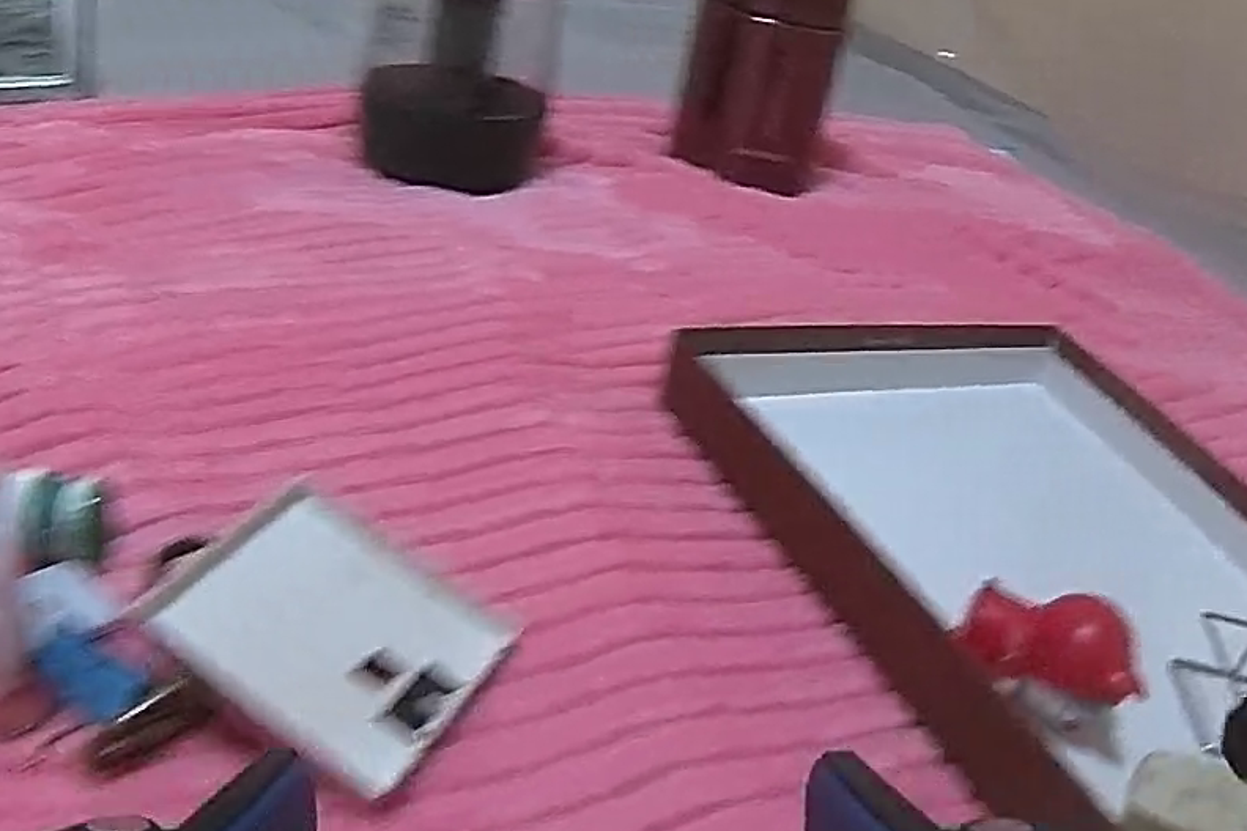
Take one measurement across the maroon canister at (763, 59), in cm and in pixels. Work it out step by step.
Physical span: about 10.8 cm
Opposite edges: (690, 43), (835, 76)
Apparent span = sqrt((835 - 690)^2 + (76 - 43)^2) = 149 px
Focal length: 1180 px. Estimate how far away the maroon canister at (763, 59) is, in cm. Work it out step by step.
Depth = focal length * physical span / apparent span = 1180 * 10.8 / 149 = 85.5 cm
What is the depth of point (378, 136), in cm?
71.1
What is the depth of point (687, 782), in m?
0.33
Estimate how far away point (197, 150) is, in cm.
68.2
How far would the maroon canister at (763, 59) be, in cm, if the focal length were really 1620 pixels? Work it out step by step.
Depth = focal length * physical span / apparent span = 1620 * 10.8 / 149 = 117.4 cm
